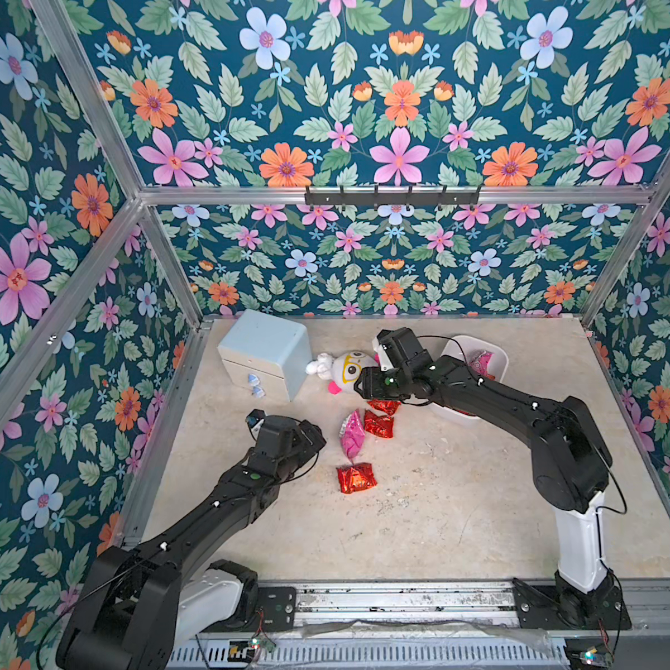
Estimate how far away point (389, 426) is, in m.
0.974
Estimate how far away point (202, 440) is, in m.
0.980
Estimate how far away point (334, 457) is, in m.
0.945
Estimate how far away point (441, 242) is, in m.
1.072
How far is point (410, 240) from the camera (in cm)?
106.9
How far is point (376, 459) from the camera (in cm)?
94.6
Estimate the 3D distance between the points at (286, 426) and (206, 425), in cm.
40.6
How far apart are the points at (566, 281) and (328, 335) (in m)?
0.701
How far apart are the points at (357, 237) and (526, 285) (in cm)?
51.3
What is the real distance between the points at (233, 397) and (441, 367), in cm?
60.8
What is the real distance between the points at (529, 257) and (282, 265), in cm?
67.4
